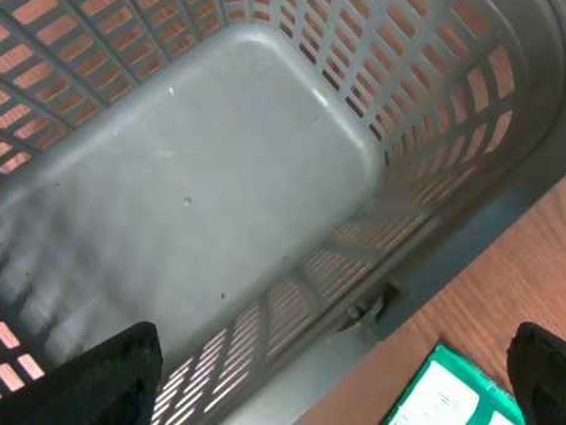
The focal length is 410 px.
(1) Which side of the green packet @ column 450, row 395 do I nudge, right or left, so it ends up closer to the middle of the image? Return JSON.
Solution: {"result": "right"}
(2) Would the NumPy slice img[:, img.shape[1] // 2:] include the green packet @ column 450, row 395? Return JSON.
Solution: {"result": "yes"}
